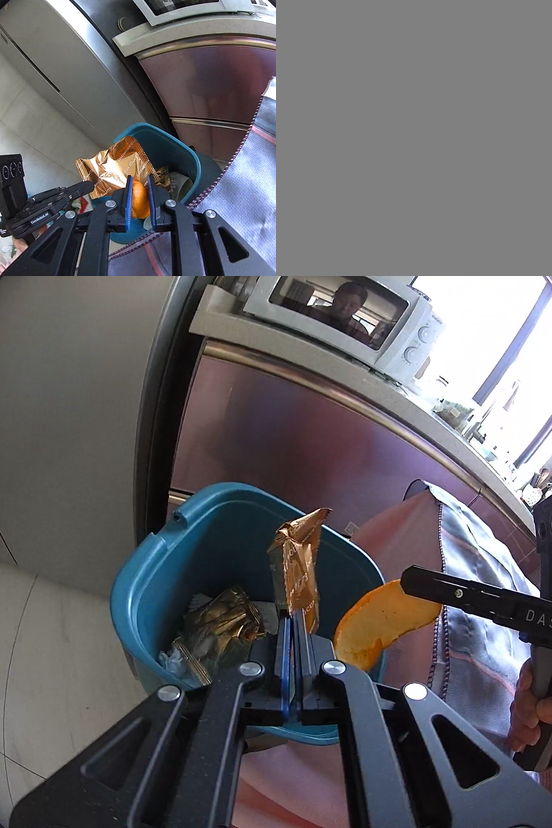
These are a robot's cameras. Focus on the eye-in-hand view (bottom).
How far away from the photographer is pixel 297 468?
48.5 cm

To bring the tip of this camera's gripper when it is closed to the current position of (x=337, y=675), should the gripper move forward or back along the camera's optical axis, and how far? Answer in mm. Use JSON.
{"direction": "back", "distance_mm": 58}

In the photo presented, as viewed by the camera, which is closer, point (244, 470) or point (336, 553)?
point (336, 553)

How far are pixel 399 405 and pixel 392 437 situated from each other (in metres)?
0.068

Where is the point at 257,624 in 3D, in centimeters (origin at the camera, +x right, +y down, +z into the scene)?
(-2.0, 7.8, 27.9)

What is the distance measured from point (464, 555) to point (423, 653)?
135mm

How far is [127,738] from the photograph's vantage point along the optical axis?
0.048 metres

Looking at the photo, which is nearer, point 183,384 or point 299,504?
point 183,384

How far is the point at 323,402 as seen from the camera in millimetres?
380

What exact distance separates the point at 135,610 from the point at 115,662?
65.8 centimetres

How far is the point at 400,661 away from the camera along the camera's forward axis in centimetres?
18.0

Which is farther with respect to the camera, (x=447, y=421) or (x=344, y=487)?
(x=447, y=421)

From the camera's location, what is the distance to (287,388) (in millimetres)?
360

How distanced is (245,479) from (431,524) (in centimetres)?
35.7

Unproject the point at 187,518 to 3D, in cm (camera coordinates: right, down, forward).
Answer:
(-6.9, -2.6, 19.4)

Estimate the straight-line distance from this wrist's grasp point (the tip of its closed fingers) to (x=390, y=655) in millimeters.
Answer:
121

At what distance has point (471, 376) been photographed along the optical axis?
0.774m

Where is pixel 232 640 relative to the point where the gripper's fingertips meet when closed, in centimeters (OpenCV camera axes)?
(-5.2, 5.6, 12.4)

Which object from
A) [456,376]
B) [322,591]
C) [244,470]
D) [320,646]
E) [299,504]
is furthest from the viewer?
[456,376]

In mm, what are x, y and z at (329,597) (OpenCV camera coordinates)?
(59, 51, 286)

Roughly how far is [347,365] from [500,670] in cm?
44.6

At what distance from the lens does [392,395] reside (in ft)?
1.189

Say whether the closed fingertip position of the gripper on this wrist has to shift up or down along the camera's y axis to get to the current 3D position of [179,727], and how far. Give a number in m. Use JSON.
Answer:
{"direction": "down", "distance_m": 0.017}

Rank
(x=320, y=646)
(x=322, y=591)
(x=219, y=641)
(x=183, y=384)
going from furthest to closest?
(x=183, y=384) → (x=322, y=591) → (x=219, y=641) → (x=320, y=646)

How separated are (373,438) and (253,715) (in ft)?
1.585

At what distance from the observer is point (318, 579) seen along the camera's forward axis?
0.280 m

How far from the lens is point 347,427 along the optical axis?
16.36 inches
